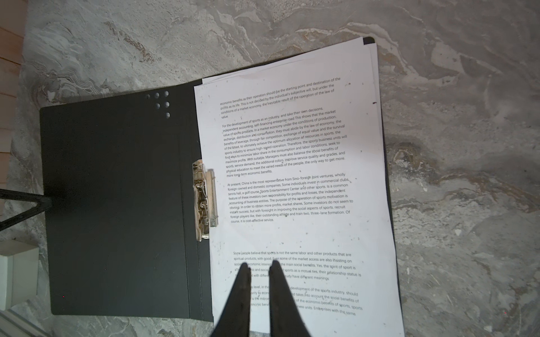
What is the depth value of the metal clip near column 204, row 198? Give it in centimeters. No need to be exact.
approx. 25 centimeters
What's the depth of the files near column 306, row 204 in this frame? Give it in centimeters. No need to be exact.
approx. 22 centimeters
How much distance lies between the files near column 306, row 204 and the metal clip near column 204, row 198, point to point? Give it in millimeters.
approx. 132 millimeters
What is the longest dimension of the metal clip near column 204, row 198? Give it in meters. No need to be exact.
approx. 0.09 meters
